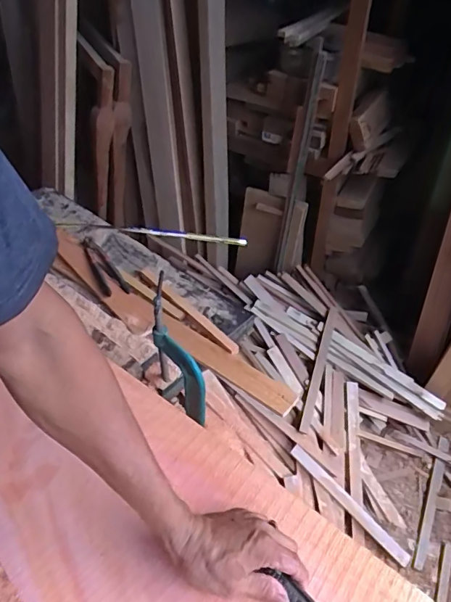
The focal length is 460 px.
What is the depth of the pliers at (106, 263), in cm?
105.9
